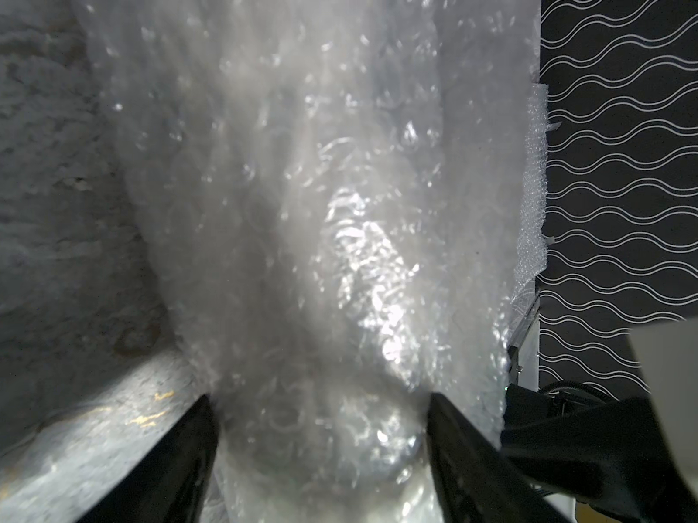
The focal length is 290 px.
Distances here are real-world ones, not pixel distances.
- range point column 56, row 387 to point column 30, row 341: 0.6 in.
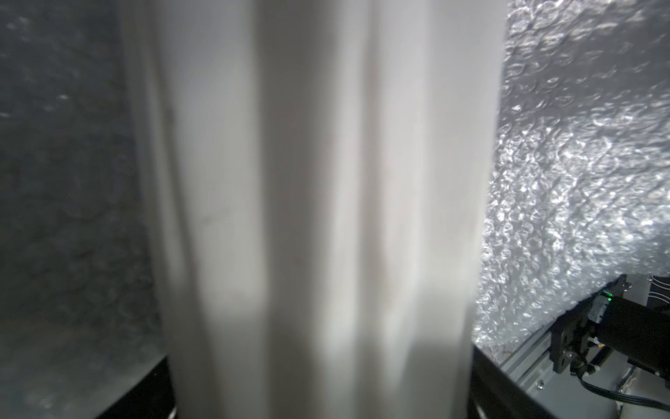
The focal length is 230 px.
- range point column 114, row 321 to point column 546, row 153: 7.1 in.
